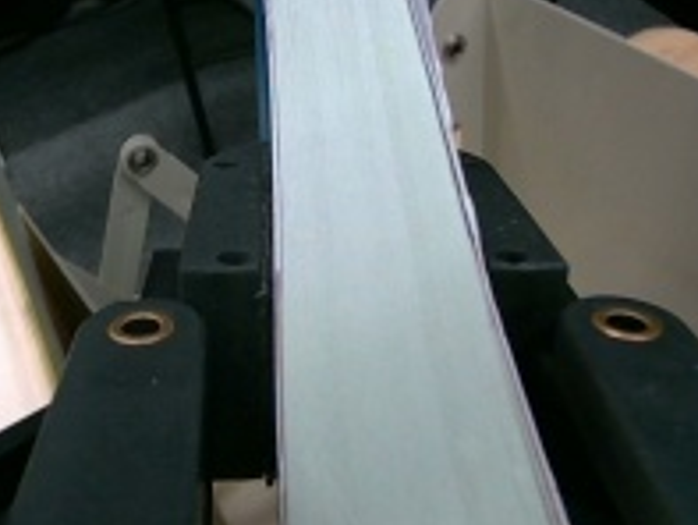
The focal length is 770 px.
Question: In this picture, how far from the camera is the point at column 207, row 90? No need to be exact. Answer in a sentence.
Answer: The point at column 207, row 90 appears at a camera distance of 168 centimetres.

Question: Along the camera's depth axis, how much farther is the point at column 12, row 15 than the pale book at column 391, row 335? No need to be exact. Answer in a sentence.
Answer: From the viewpoint, the point at column 12, row 15 is farther than the pale book at column 391, row 335 by approximately 183 centimetres.

